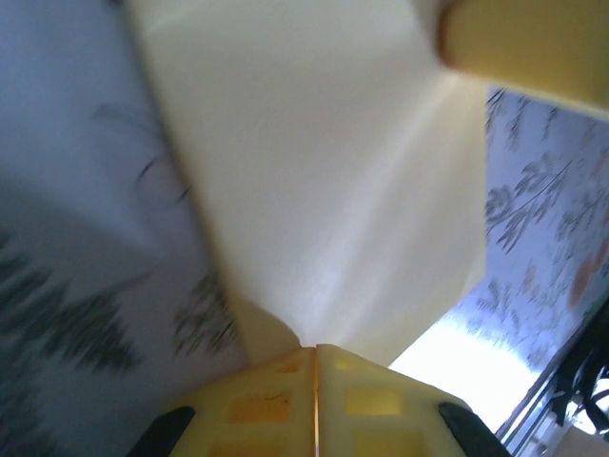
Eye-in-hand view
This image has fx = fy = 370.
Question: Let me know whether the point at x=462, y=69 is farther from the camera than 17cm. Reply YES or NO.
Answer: NO.

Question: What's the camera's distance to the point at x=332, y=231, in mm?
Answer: About 86mm.

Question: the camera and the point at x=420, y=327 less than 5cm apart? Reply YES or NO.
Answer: NO.

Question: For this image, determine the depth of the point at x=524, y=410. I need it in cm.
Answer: About 25.3cm.

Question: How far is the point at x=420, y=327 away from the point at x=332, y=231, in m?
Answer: About 0.061m.

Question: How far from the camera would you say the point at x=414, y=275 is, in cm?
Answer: About 11.5cm.

